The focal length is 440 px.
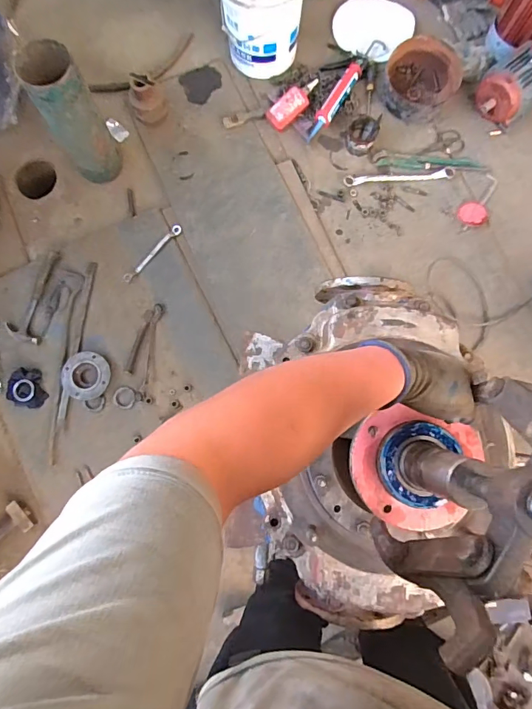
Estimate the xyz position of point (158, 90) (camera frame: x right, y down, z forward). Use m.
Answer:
(-0.363, -0.887, 1.458)

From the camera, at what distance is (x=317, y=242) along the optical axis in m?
1.461

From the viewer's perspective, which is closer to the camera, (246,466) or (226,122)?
(246,466)

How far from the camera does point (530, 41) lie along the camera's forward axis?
1380mm

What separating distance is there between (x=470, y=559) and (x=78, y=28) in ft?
6.574

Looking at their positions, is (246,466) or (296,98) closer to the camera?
(246,466)

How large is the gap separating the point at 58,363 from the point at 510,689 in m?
1.583

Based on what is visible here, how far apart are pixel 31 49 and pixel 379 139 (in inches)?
42.95

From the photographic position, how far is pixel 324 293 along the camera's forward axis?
89.7 cm

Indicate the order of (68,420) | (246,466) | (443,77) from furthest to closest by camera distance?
(443,77) → (68,420) → (246,466)

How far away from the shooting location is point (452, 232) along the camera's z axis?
4.764ft

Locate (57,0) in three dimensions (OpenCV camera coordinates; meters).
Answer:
(-0.770, -1.304, 1.593)

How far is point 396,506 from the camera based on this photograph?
1.686ft

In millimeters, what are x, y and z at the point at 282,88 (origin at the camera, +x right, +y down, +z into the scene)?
(60, -957, 1565)

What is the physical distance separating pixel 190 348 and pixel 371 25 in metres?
1.342

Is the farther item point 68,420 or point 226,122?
point 226,122

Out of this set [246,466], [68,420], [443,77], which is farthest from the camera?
[443,77]

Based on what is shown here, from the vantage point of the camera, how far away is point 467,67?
1.517 m

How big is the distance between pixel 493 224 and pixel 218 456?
1.495 m

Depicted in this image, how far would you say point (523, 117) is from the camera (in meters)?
1.506

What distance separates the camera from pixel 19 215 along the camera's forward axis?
152.7 centimetres

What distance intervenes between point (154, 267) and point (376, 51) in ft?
3.630

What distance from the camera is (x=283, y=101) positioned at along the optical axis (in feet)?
4.984
